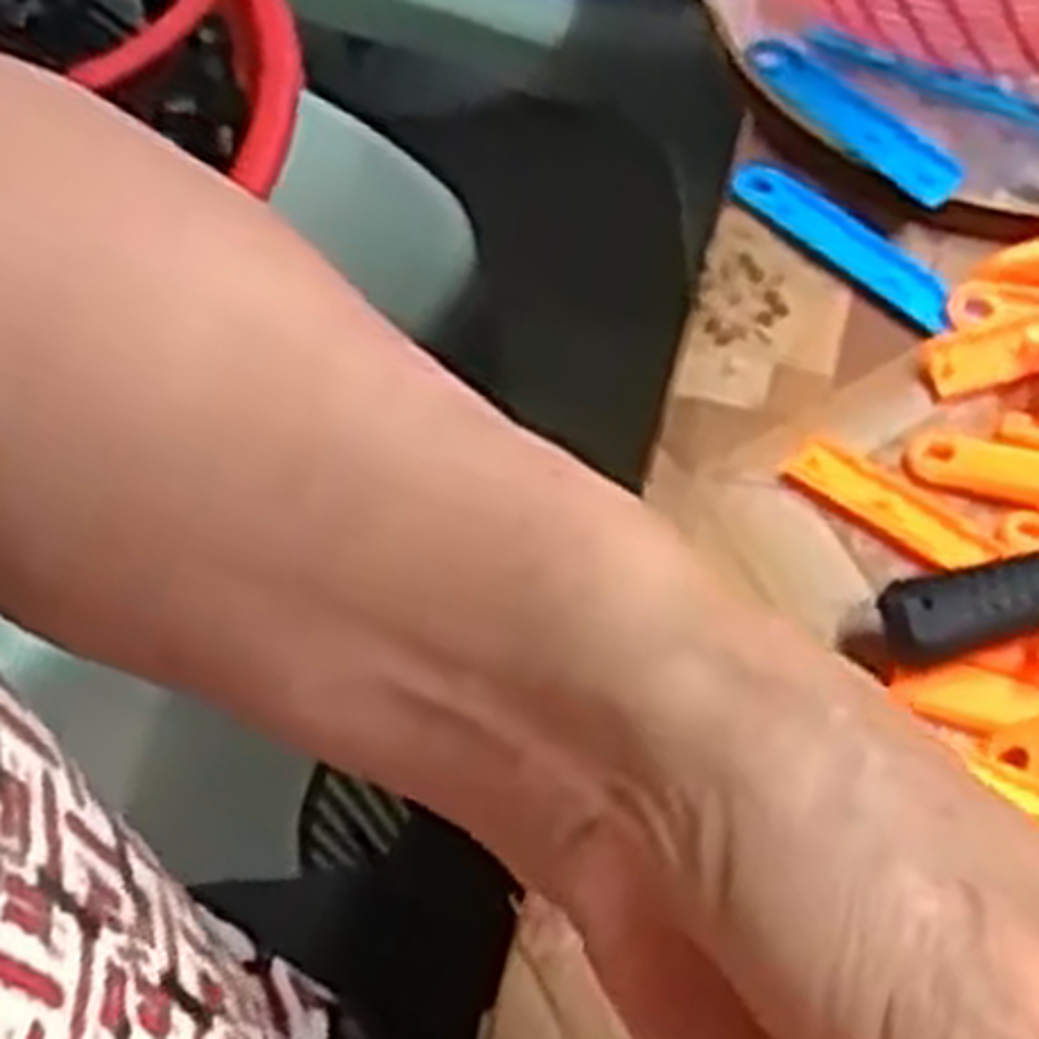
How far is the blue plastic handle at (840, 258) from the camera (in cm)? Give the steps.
Edges: (735, 170), (950, 321)
True size ≈ 6.7 cm
Apparent size = √((950 - 735)² + (321 - 170)²) = 263 px
Focal length ≈ 1790 px
Distance = focal length × true size / apparent size = 1790 × 6.7 / 263 = 45.6 cm
